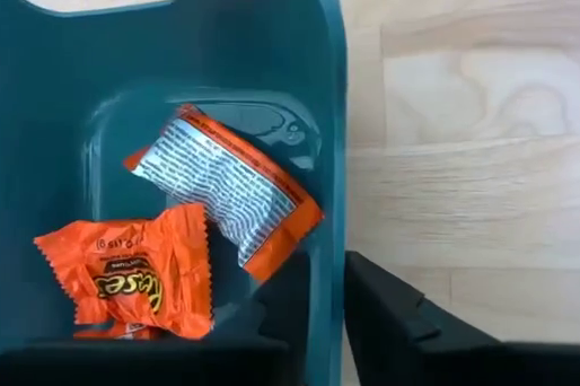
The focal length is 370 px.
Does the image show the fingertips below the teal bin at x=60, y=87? Yes.
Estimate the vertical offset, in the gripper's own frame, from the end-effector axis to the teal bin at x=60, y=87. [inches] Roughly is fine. You'd move 2 inches up.
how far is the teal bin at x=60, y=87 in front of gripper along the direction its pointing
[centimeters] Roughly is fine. Looks like 6 centimeters.
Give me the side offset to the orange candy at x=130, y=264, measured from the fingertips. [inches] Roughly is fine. Estimate: 3 inches left.
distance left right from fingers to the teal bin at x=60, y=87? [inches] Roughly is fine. For the teal bin at x=60, y=87: 4 inches left.
